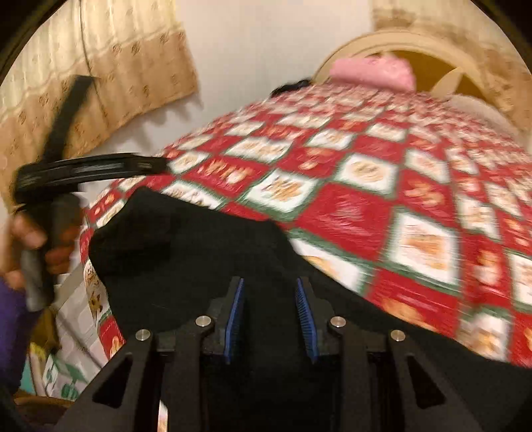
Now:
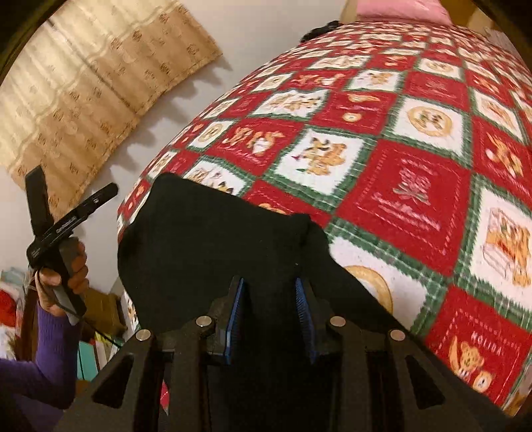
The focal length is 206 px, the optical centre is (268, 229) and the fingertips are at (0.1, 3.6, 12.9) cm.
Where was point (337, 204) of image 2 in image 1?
[293, 219]
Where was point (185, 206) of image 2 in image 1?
[169, 213]
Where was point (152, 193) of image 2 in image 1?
[132, 201]
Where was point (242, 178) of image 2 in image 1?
[217, 199]
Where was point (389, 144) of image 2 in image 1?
[334, 185]
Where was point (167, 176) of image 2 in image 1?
[145, 189]
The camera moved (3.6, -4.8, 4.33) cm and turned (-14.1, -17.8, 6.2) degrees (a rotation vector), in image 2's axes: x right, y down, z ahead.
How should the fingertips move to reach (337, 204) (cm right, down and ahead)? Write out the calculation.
Match in image 1: (293, 219)
Lens distortion: small
With the camera's turn undone = (293, 219) rotated by (14.1, 17.8, -6.2) degrees = (362, 156)
Disparity in y = 156 - 204 = -48 px
Pixels from centre = 156 - 229 = -73 px
Depth = (focal length * move down - pixels from centre * move ahead) / disparity = (206 * (-4.8) - (-73) * 4.33) / (-48) = (-988.8 - (-316.09)) / (-48) = -672.71 / (-48) = 14.0 cm
Right of the camera ~ 4.9 cm
Down from the camera ~ -1.7 cm
From the fingertips = (right, down, depth) - fingertips = (4.9, -1.7, 14.0) - (0.1, 3.6, 12.9) = (4.8, -5.3, 1.1) cm
Would the fingertips close on that exact spot? no
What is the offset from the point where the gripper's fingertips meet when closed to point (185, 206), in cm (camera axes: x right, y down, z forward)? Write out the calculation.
Match in image 1: (169, 213)
Lens distortion: too large to triangulate
Depth by eye ~ 21.2 cm
Right of the camera ~ -9.1 cm
Down from the camera ~ -2.5 cm
From the fingertips = (right, down, depth) - fingertips = (-9.1, -2.5, 21.2) - (0.1, 3.6, 12.9) = (-9.2, -6.1, 8.3) cm
Would the fingertips close on that exact spot? no
